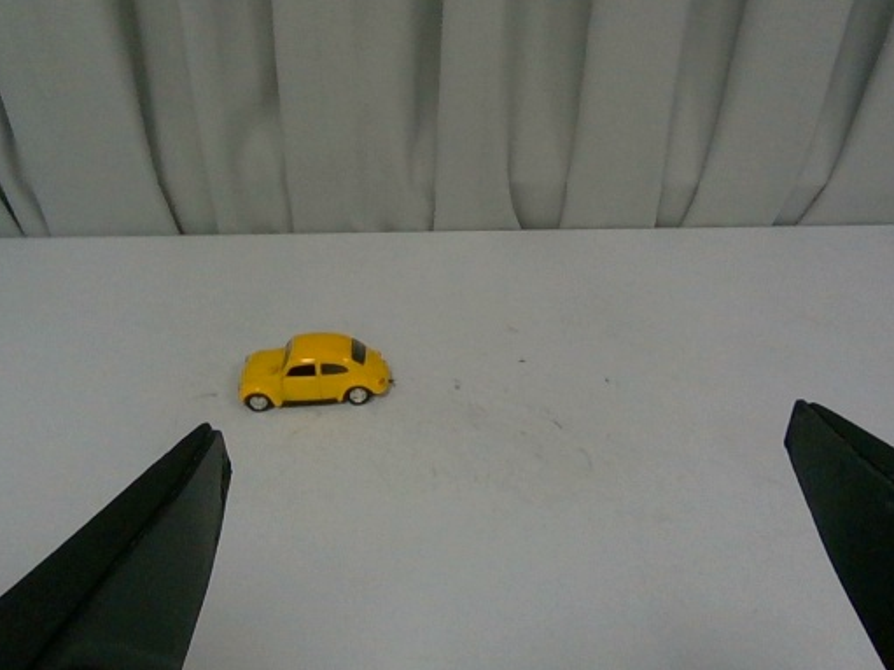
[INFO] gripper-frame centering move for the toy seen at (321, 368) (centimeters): left: 7.7 and down: 22.7
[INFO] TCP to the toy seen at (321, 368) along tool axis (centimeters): 30.5
